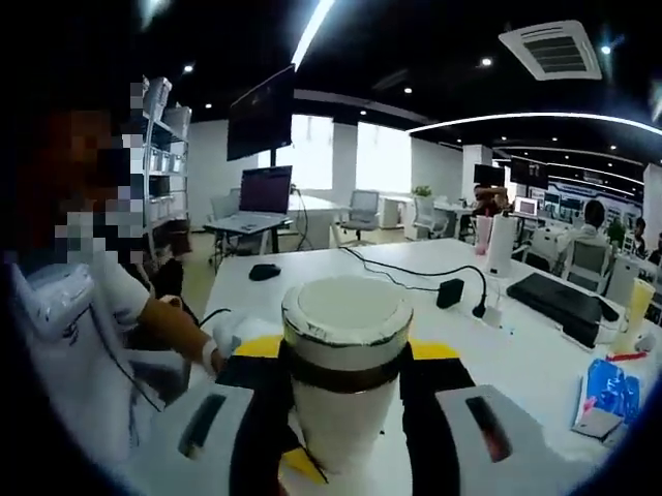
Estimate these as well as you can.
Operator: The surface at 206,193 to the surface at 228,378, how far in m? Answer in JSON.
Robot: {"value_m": 4.90}
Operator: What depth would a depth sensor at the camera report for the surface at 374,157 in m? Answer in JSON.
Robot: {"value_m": 5.17}
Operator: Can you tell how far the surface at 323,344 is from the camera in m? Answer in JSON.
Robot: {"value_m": 0.07}
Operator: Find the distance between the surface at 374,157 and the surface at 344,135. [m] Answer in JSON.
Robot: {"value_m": 0.95}
